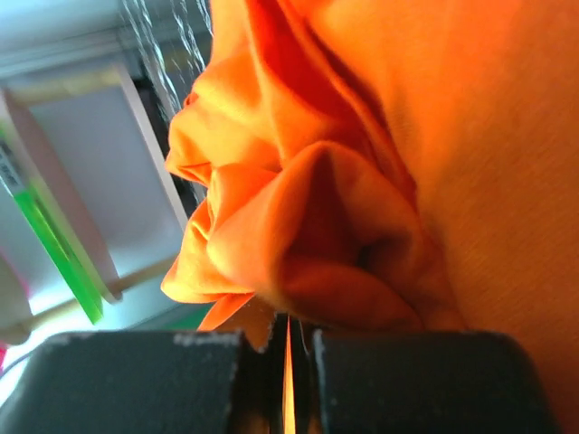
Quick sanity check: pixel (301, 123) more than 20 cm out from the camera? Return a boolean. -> False
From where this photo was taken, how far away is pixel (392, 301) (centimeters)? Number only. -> 9
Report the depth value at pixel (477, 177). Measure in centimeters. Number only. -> 7
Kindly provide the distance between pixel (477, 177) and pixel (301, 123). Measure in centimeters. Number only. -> 5
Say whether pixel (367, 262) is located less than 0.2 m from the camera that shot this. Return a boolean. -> True
